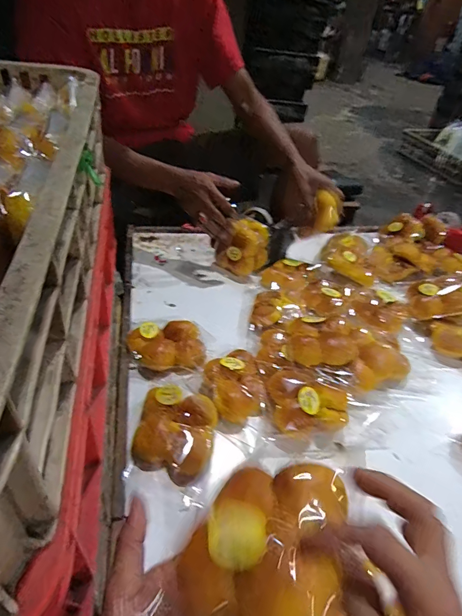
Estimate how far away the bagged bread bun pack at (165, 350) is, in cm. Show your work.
Edge pixels: (127, 349), (204, 344)
Real size: about 13.1 cm
Size in pixels = sqrt((204 - 127)^2 + (349 - 344)^2) = 77 px
Focal length: about 380 px
Distance = focal length * real size / size in pixels = 380 * 13.1 / 77 = 64.6 cm
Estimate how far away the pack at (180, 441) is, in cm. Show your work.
Edge pixels: (204, 395), (176, 485)
Real size: about 13.2 cm
Size in pixels = sqrt((204 - 176)^2 + (485 - 395)^2) = 94 px
Distance = focal length * real size / size in pixels = 380 * 13.2 / 94 = 53.4 cm
